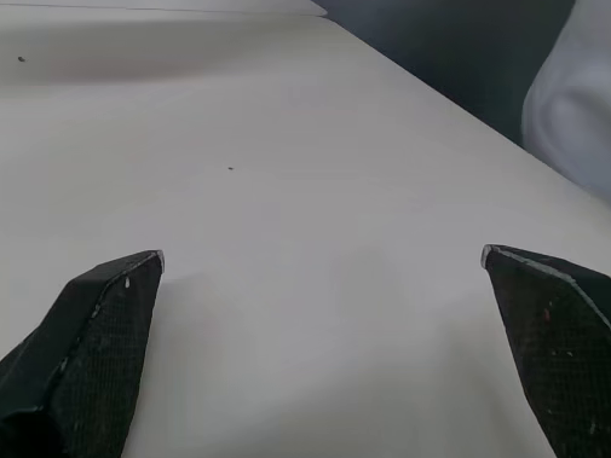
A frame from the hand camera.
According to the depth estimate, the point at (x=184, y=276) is 11.8 centimetres from the camera.
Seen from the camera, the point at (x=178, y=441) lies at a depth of 8.8 centimetres.
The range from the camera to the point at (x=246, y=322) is 11.3 centimetres.
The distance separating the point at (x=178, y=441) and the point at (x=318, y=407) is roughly 3.0 centimetres.
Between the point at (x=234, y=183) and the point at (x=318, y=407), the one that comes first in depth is the point at (x=318, y=407).
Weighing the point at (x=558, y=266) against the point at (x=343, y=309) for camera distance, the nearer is the point at (x=558, y=266).
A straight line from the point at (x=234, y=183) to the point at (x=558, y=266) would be 10.2 centimetres long.
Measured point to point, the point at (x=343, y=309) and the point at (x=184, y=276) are 4.1 centimetres apart.
